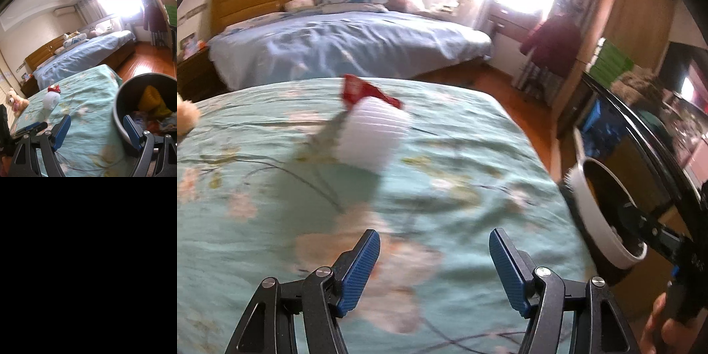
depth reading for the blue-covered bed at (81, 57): 749mm.
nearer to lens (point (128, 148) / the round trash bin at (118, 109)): Point (128, 148).
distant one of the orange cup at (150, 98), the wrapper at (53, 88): The wrapper.
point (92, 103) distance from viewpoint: 242mm.
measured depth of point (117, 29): 1430mm.
